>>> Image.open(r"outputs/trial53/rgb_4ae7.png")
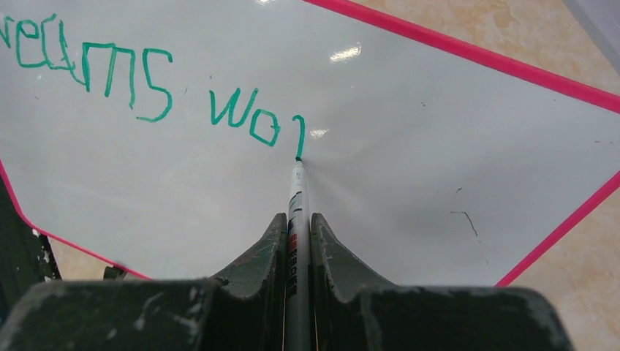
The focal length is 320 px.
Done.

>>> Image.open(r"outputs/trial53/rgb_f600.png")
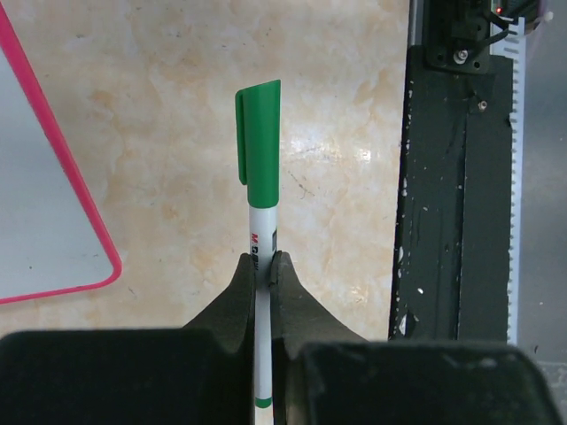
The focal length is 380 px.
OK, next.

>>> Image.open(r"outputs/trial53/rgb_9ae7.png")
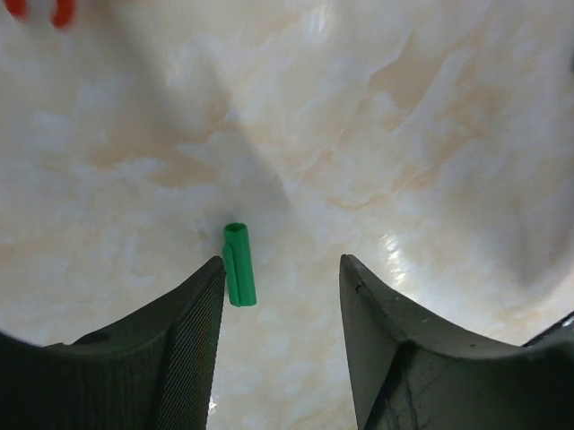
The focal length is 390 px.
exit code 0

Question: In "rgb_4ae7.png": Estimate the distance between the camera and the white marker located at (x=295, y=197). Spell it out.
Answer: one hundred fifty-one millimetres

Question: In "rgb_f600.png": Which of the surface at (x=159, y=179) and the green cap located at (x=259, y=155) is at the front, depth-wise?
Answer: the green cap located at (x=259, y=155)

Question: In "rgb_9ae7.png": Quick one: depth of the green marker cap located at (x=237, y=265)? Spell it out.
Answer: one hundred seventy-nine millimetres

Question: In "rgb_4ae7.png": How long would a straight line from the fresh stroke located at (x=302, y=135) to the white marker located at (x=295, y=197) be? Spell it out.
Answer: forty-three millimetres

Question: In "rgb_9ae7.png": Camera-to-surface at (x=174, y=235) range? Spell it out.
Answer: one hundred sixty-nine millimetres

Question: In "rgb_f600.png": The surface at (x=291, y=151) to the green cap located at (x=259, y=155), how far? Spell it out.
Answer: two hundred thirty-one millimetres

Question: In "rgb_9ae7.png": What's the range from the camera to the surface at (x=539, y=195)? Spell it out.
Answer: two hundred forty-six millimetres

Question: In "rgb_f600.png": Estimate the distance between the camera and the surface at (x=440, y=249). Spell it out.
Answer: three hundred seventy-three millimetres

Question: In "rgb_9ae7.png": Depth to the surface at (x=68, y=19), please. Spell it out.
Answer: one hundred ten millimetres

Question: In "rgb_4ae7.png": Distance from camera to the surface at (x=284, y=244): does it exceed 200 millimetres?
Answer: no

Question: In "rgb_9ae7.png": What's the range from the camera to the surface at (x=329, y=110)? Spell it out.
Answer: one hundred seventy-two millimetres

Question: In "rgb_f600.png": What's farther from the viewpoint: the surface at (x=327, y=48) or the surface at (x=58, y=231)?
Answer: the surface at (x=327, y=48)

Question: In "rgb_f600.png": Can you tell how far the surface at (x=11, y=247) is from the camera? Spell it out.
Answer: two hundred twenty millimetres

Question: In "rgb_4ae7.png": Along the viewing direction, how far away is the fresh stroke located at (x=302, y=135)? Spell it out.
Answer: one hundred seventy-nine millimetres

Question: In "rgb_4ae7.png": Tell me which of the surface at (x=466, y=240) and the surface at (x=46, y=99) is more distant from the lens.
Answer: the surface at (x=46, y=99)

